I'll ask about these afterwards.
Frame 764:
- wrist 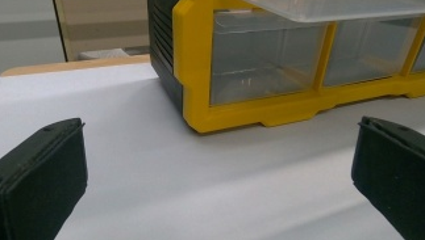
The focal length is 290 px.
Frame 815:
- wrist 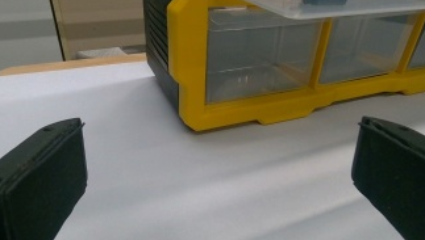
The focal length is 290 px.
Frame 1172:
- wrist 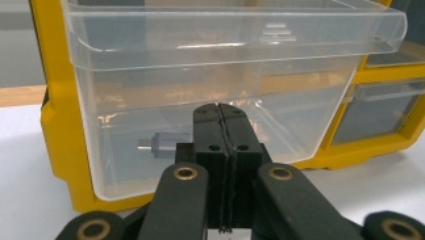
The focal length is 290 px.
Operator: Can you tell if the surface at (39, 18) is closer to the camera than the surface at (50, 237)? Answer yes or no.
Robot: yes
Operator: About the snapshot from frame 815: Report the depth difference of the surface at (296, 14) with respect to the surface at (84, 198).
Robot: -4.5 centimeters
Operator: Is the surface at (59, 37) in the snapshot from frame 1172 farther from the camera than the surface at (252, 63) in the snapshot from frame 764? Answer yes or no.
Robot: no
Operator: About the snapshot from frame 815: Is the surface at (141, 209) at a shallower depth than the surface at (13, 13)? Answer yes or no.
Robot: yes
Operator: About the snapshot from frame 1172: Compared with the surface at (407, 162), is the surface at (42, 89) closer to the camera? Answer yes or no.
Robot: no
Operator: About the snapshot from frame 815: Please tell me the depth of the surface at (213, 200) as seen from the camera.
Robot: 19.0 centimeters
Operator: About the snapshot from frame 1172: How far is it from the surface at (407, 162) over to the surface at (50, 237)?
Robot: 39.6 centimeters
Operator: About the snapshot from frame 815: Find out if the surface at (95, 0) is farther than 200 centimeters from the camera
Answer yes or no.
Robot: no
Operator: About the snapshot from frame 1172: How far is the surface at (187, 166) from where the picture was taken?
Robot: 7.8 centimeters
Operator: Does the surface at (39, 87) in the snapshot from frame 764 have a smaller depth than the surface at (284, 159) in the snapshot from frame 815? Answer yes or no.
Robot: no
